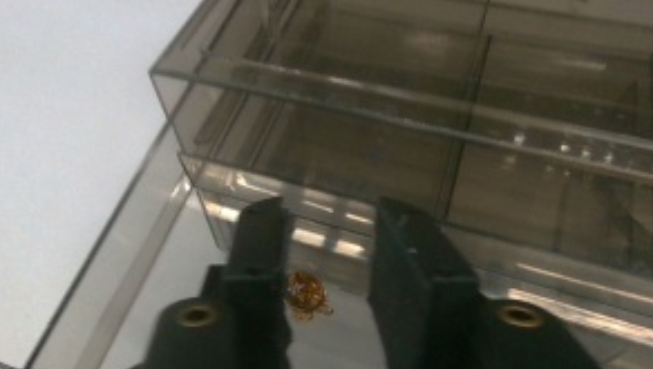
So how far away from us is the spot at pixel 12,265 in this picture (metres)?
I'd estimate 0.208 metres.
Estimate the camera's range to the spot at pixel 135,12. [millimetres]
Around 312 millimetres.
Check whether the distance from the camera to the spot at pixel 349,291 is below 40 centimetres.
yes
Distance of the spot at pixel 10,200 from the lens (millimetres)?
I'd say 229 millimetres.
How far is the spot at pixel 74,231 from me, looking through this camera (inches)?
Looks like 8.6 inches.
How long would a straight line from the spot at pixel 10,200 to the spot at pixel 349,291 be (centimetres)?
They're about 17.4 centimetres apart.
